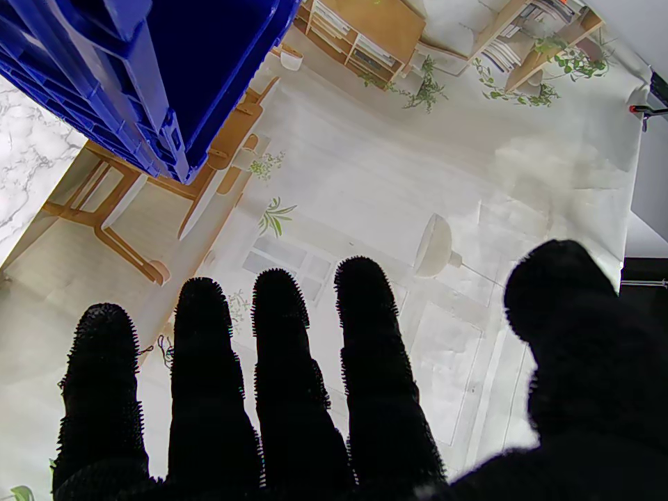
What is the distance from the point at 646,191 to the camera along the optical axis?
1916mm

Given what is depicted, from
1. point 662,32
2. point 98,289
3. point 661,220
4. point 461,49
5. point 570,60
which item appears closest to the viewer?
point 98,289

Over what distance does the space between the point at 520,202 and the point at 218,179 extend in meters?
0.649

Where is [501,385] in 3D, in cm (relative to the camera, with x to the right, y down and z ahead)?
(30.5, 24.8, 72.3)

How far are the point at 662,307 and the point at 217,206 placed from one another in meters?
2.376

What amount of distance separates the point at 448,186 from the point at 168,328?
2.025 ft

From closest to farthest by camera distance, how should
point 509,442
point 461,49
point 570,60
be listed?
point 509,442 → point 461,49 → point 570,60

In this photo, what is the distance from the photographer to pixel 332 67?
888mm

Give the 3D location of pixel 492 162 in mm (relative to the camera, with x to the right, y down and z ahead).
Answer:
(352, -196, 885)

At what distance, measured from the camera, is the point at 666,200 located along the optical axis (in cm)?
196.9

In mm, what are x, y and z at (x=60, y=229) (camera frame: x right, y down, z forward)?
(-465, -36, 607)

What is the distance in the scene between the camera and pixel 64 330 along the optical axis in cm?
55.1

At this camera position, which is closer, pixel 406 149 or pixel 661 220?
pixel 406 149

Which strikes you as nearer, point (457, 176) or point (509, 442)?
point (509, 442)

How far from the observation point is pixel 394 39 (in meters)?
0.956

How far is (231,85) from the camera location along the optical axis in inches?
13.57

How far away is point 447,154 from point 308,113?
318mm

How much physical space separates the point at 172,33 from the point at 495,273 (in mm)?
699

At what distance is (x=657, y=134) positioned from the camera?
203.8cm

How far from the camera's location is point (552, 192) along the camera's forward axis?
0.925m

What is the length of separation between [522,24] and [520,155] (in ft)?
1.568

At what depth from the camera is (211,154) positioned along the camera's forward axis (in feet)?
2.406
